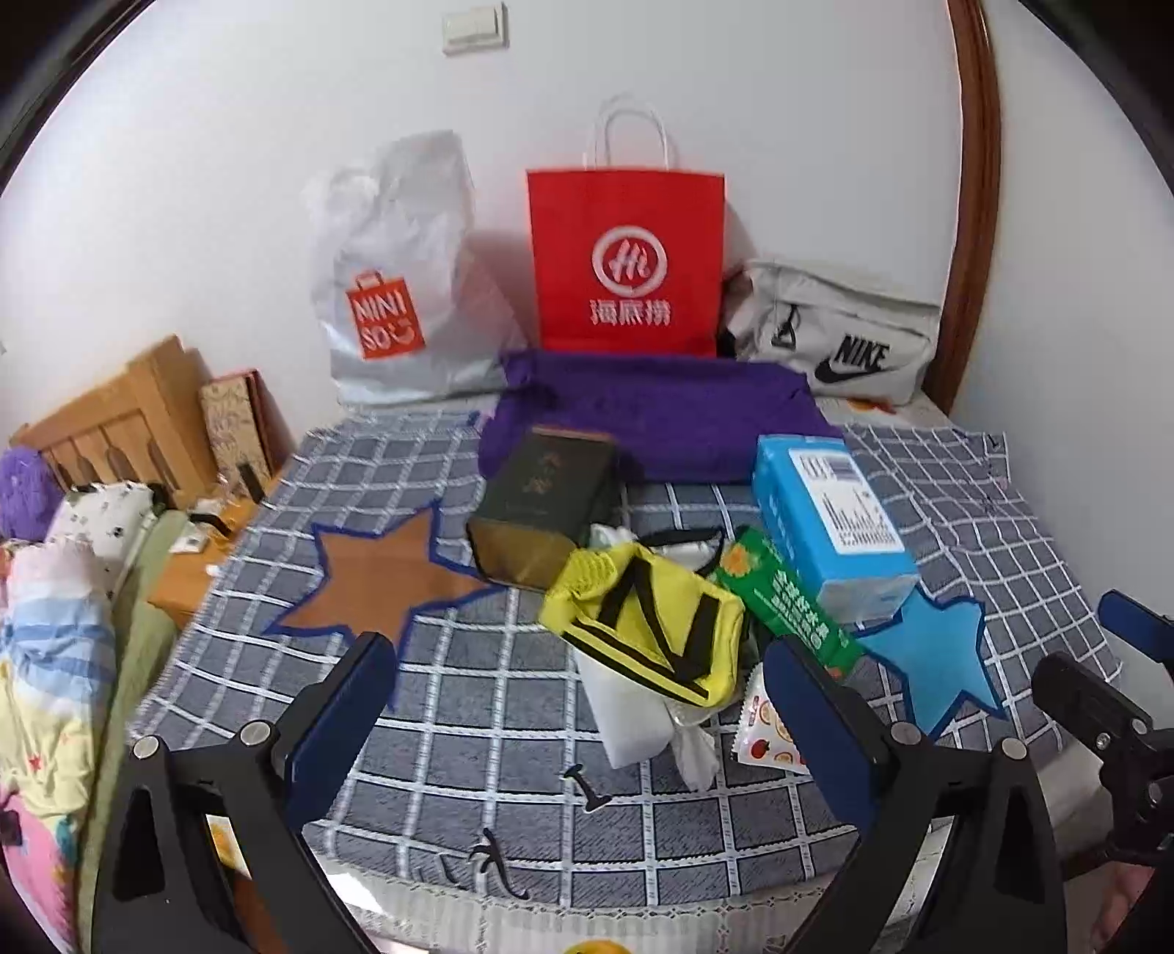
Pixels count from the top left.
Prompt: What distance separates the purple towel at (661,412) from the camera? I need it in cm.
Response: 49.3 centimeters.

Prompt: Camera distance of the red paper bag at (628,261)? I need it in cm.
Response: 46.7 centimeters.

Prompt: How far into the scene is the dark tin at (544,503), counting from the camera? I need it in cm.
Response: 29.6 centimeters.

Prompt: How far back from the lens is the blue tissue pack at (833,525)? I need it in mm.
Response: 279 millimeters.

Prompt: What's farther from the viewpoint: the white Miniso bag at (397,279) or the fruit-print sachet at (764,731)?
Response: The white Miniso bag.

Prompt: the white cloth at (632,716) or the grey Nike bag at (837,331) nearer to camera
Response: The white cloth.

